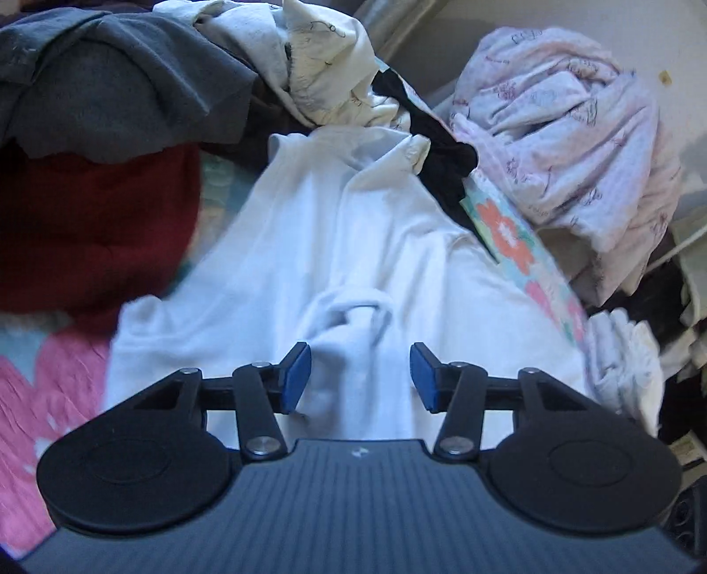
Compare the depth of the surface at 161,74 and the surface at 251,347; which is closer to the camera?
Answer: the surface at 161,74
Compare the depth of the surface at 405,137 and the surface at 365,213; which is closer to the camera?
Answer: the surface at 365,213
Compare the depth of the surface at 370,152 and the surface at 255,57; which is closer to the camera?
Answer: the surface at 255,57
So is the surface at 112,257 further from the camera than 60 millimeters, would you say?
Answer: yes
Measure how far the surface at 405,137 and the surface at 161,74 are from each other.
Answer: 296 millimeters
